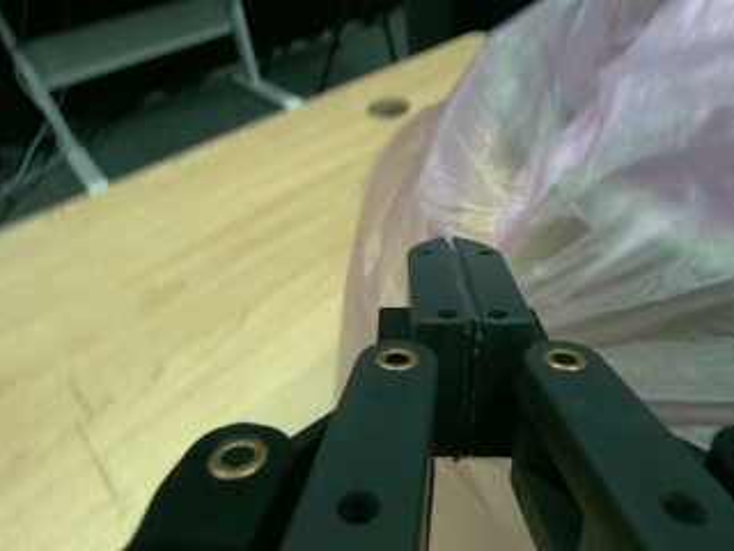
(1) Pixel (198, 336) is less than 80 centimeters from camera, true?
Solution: yes
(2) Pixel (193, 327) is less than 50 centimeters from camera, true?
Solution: yes
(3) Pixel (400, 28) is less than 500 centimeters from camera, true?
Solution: yes
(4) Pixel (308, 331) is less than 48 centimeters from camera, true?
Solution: yes
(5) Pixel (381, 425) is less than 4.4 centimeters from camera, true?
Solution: no
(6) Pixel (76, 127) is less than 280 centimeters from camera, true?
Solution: yes
